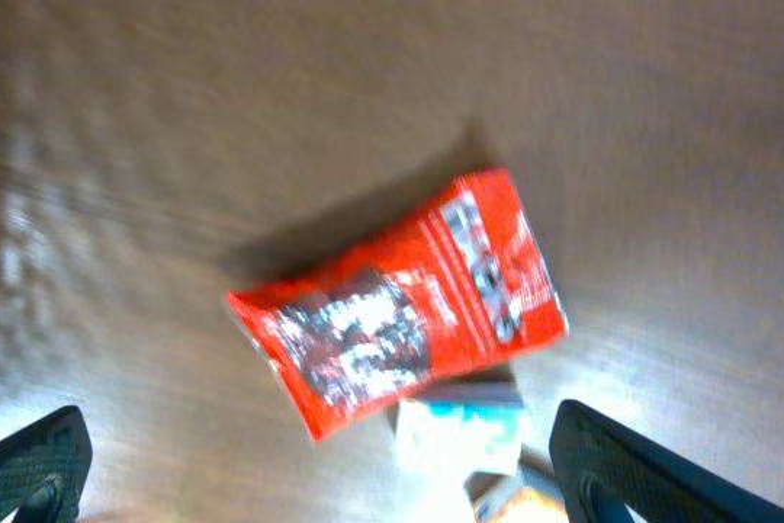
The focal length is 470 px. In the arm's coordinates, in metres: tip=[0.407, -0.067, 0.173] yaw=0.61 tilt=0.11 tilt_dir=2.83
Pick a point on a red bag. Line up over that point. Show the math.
Red bag: at (430, 304)
Going straight down, the gripper lands at: (345, 204)
Error right in the picture ~ 0.049 m
Error up in the picture ~ -0.049 m
Picture right, in the arm's axes = (cos(yaw), sin(yaw)) = (cos(0.61), sin(0.61)) = (0.820, 0.573)
Picture up, in the arm's axes = (-sin(yaw), cos(yaw)) = (-0.573, 0.820)
Move = error right * picture right + error up * picture up = 0.049 * (0.820, 0.573) + (-0.049) * (-0.573, 0.820) = (0.068, -0.012) m
New position = tip + move = (0.407, -0.067) + (0.068, -0.012) = (0.475, -0.079) m
Distance to move = sqrt(0.068**2 + (-0.012)**2) = 0.069 m
Lined up before the move (within 0.02 m)? 0.069 >= 0.02, so no
